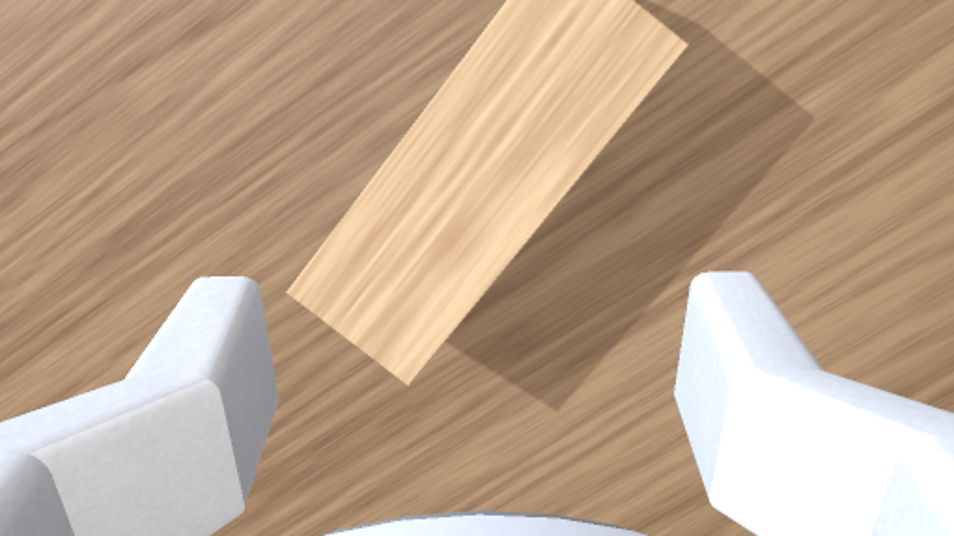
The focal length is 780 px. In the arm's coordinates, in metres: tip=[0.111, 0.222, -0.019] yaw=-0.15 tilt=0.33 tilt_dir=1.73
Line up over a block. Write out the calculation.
Block: pixel (488, 161)
Where the gripper would land: (503, 248)
Gap right in the image: about -0.003 m
Gap up in the image: about 0.018 m
Image right, in the arm's axes = (cos(yaw), sin(yaw)) = (cos(-0.15), sin(-0.15)) = (0.989, -0.149)
Image up, in the arm's axes = (-sin(yaw), cos(yaw)) = (0.149, 0.989)
Move = gap right * image right + gap up * image up = -0.003 * (0.989, -0.149) + 0.018 * (0.149, 0.989) = (0.000, 0.018) m
Goal = tip + move = (0.111, 0.222) + (0.000, 0.018) = (0.111, 0.240) m
Length of the move = sqrt(0.000^2 + 0.018^2) = 0.018 m
Lined up before the move (within 0.02 m)? 0.018 < 0.02, so yes
